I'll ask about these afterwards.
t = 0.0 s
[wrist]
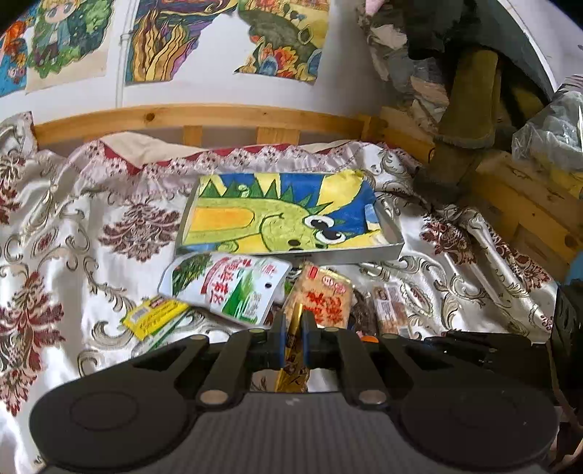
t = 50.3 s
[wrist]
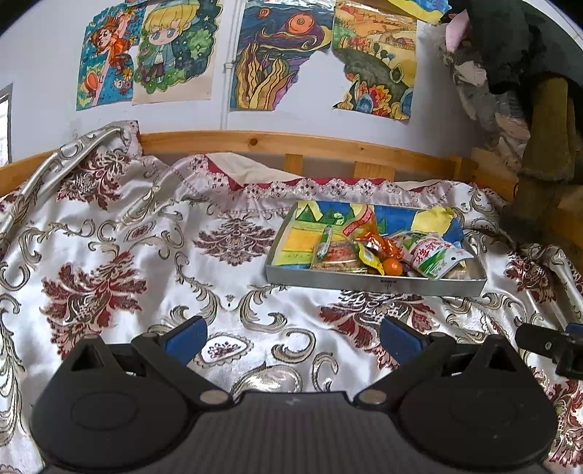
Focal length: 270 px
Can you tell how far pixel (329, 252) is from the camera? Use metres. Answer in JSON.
{"result_m": 0.418}

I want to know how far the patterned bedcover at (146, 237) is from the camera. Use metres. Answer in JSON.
{"result_m": 0.390}

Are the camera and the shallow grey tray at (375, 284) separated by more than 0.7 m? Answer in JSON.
{"result": false}

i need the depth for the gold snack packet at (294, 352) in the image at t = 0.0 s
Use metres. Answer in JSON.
{"result_m": 0.133}

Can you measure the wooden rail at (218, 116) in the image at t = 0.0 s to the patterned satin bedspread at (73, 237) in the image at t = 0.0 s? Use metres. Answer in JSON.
{"result_m": 0.427}

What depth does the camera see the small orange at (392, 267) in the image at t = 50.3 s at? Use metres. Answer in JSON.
{"result_m": 0.388}

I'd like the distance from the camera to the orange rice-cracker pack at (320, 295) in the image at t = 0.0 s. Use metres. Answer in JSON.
{"result_m": 0.315}

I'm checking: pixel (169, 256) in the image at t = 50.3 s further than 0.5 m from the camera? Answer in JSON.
{"result": false}

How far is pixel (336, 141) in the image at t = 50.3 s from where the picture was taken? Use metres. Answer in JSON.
{"result_m": 0.648}

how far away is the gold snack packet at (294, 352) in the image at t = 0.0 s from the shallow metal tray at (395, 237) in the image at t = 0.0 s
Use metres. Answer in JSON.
{"result_m": 0.350}

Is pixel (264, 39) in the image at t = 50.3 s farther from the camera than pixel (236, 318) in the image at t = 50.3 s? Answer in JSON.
{"result": true}

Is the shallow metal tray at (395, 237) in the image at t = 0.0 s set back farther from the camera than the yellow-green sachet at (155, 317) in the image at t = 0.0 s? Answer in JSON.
{"result": true}

